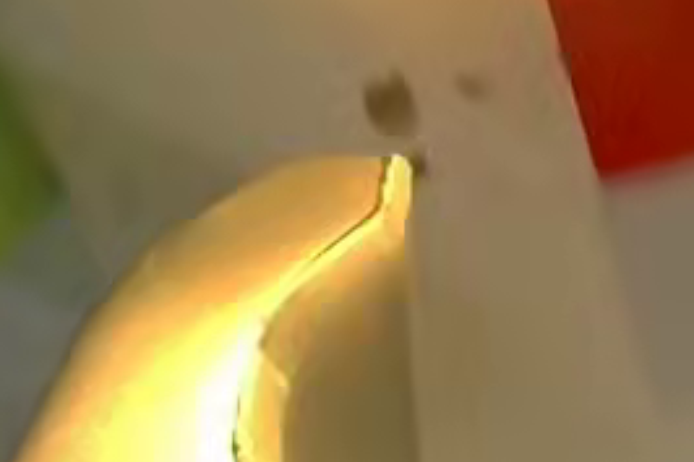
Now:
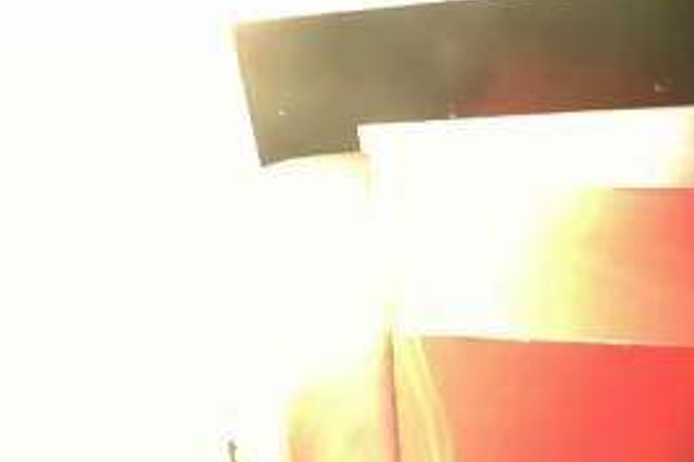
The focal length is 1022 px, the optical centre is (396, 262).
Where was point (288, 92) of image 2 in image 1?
out of view
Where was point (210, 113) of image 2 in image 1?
out of view
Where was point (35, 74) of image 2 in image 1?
out of view
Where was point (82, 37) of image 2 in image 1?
out of view
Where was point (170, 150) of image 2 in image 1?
out of view
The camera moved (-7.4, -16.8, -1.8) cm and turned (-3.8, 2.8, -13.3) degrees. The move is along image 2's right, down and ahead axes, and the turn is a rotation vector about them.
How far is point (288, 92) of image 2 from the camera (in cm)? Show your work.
Match in image 1: out of view, so can't triangulate
Depth by eye ≈ 15.5 cm
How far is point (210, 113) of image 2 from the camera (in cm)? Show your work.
Match in image 1: out of view, so can't triangulate
Depth by eye ≈ 16.0 cm
